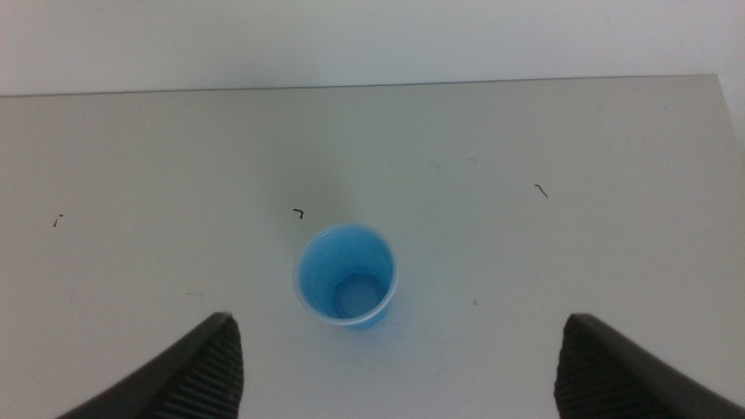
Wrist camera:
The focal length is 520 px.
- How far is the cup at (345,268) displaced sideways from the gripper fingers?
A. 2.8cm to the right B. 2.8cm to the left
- B
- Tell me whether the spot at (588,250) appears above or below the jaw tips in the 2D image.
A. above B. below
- A
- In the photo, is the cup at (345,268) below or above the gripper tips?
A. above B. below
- A
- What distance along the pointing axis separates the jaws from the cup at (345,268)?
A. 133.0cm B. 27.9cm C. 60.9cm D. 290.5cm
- B
